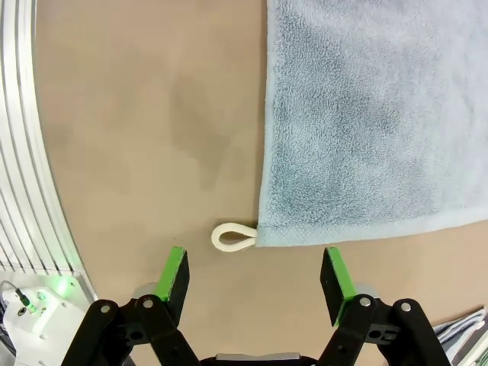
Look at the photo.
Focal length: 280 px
The small white loop tag at (226, 228) sits 187 mm from the camera.
The true length of the small white loop tag at (226, 228), not its pixel size, is 31 mm.
